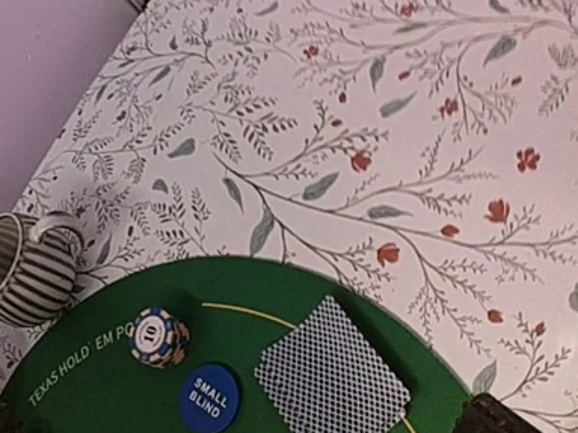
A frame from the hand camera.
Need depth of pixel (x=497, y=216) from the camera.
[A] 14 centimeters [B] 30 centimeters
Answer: B
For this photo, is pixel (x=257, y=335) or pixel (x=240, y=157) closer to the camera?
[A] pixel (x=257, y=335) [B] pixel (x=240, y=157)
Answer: A
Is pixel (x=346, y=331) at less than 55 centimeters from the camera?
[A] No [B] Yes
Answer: B
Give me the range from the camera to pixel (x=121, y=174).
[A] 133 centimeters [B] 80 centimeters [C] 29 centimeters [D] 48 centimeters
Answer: D
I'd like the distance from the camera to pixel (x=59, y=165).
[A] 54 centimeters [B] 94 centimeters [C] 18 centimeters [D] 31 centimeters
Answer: A
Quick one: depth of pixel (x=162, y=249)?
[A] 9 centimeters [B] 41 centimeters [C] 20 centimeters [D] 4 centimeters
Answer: B
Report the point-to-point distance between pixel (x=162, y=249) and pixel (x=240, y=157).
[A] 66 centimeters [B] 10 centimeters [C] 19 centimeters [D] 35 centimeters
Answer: B
